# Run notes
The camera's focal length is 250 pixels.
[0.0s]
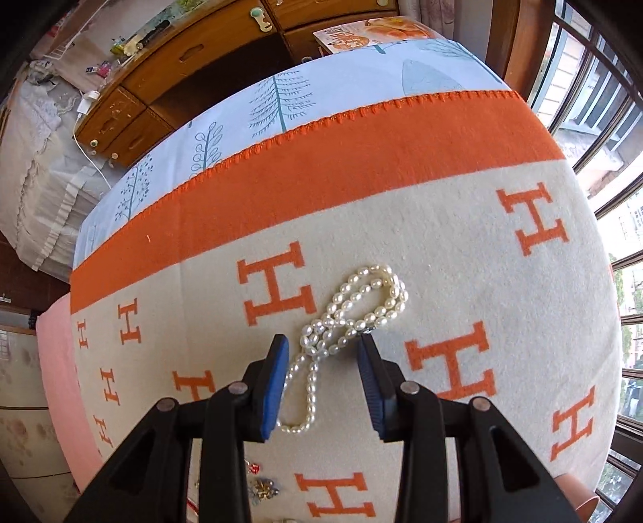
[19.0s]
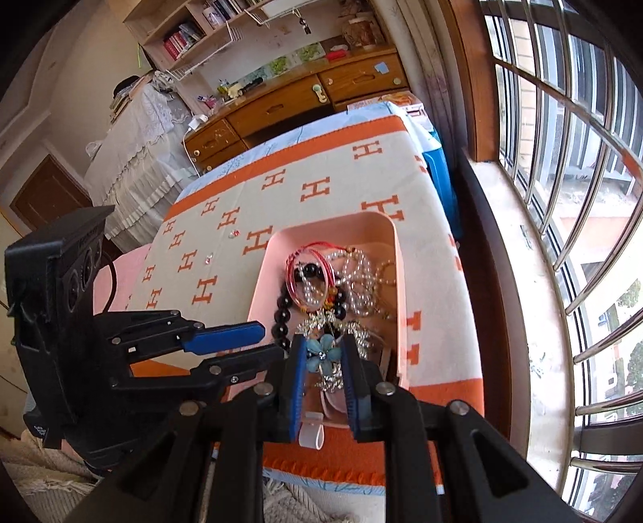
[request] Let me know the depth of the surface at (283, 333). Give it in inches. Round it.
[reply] Approximately 9 inches.
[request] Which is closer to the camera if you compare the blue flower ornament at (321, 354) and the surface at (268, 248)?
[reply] The blue flower ornament at (321, 354).
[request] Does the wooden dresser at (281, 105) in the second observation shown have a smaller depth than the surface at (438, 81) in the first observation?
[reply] No.
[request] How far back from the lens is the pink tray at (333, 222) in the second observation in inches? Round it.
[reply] Approximately 9 inches.
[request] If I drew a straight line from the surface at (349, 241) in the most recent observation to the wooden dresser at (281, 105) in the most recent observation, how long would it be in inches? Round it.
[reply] Approximately 39 inches.
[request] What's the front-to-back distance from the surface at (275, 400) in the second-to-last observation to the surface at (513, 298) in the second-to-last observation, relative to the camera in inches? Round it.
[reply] Approximately 1 inch.
